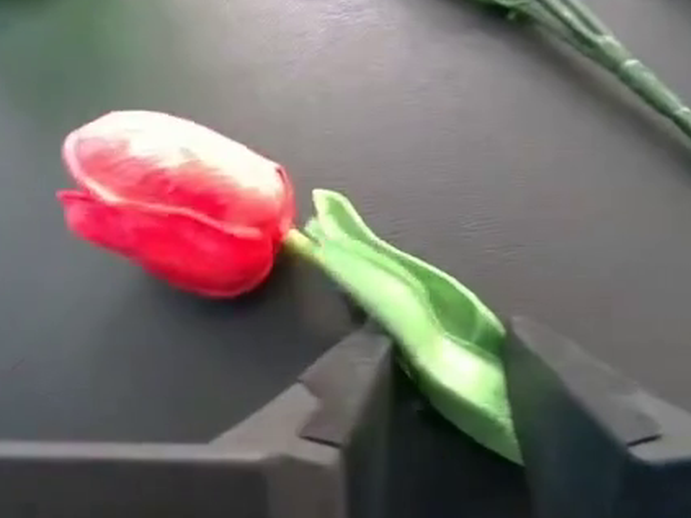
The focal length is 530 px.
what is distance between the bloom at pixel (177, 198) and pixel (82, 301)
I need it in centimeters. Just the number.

4.6

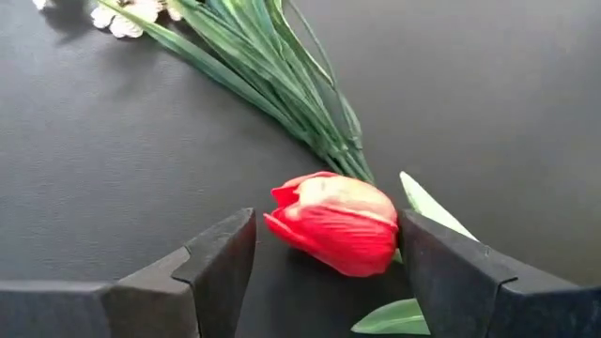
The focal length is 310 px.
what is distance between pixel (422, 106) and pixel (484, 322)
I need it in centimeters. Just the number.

11.9

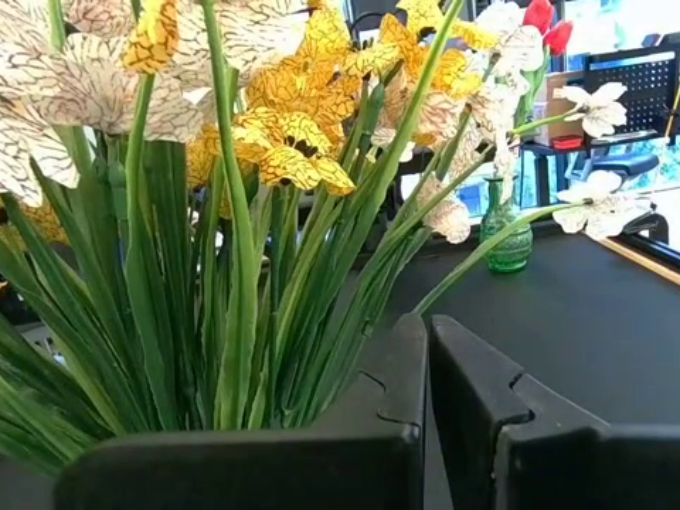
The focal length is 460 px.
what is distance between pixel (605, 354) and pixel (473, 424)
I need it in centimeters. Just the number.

40.6

